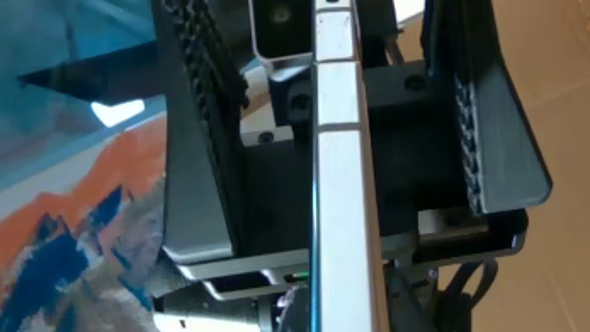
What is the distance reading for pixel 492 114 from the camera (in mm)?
130

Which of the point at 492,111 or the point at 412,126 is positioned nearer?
the point at 492,111

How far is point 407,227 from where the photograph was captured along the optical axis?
6.06 inches

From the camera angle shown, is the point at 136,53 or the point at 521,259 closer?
the point at 521,259

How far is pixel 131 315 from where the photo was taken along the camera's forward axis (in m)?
1.017

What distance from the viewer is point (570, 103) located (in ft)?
2.680

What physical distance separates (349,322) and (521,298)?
84.3cm

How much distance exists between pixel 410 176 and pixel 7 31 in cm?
84.7

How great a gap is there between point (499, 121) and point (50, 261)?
111.3 centimetres

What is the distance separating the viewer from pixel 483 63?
12.5cm

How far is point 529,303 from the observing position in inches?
32.08

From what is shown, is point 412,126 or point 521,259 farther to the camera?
point 521,259

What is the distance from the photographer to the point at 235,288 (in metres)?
0.175

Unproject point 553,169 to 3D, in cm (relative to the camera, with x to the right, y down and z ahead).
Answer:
(39.7, 0.5, 81.9)

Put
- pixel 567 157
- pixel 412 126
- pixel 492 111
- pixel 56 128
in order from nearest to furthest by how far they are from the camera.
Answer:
pixel 492 111 → pixel 412 126 → pixel 567 157 → pixel 56 128

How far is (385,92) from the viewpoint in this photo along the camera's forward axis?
0.181 m

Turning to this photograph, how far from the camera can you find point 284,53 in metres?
0.214

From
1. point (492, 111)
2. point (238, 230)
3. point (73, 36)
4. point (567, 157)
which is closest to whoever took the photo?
point (492, 111)

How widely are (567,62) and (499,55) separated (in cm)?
81.0

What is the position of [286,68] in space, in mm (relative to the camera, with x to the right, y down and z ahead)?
(-3, -38, 217)

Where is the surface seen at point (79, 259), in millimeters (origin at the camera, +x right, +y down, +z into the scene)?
(-400, 172, 1076)

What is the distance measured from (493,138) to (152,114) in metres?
1.008

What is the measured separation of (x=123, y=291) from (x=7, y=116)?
39.5 centimetres
